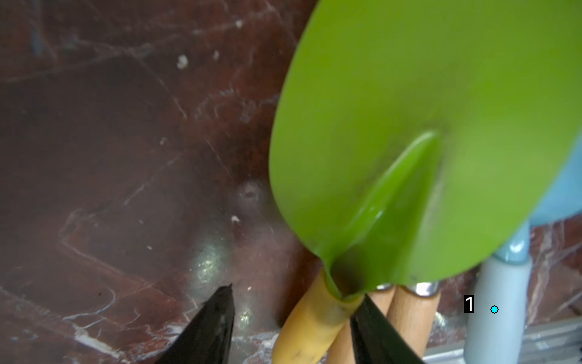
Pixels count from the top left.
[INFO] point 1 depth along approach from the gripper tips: 1.1cm
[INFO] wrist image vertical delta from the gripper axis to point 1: down 2.7cm
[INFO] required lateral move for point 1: right
